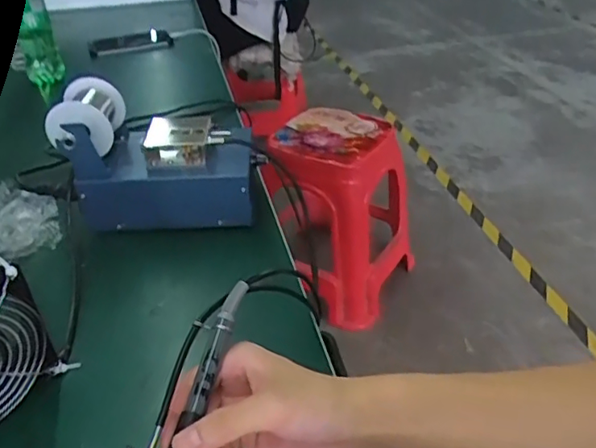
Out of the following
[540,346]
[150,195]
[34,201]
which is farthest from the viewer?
[540,346]

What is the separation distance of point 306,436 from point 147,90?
41.04 inches

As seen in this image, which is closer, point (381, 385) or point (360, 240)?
point (381, 385)

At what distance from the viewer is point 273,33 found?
1.869 m

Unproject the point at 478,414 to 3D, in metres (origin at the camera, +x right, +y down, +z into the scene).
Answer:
(0.117, 0.123, 0.369)

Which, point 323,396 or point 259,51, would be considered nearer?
point 323,396

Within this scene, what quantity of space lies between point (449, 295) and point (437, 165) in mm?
780

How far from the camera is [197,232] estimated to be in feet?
2.064

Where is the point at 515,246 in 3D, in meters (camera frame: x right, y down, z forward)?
(0.681, 0.069, 1.787)

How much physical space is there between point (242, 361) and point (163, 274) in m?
0.268

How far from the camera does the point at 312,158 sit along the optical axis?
4.470ft

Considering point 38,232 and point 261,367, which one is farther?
point 38,232

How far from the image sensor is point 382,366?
147.7cm

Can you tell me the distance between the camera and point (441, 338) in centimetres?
148.5

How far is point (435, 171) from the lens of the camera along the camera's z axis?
2207 millimetres

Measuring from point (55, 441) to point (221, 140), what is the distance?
33.5 centimetres

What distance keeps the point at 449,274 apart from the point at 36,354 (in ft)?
4.519

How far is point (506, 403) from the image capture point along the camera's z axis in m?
0.366

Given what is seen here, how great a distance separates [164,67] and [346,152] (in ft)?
1.501

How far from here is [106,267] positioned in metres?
0.606

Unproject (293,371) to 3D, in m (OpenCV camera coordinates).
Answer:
(-0.003, 0.098, 0.383)

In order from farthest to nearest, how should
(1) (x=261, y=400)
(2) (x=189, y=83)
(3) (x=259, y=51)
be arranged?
(3) (x=259, y=51)
(2) (x=189, y=83)
(1) (x=261, y=400)

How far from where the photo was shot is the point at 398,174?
1482 mm
